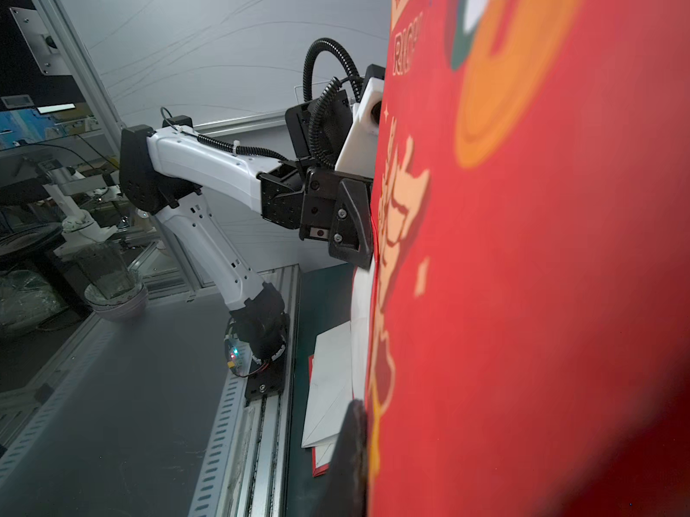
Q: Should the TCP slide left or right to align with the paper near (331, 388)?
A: left
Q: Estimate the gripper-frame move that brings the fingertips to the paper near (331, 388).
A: left by 55 millimeters, down by 315 millimeters, forward by 273 millimeters
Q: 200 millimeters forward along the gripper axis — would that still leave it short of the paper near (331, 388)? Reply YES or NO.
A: YES
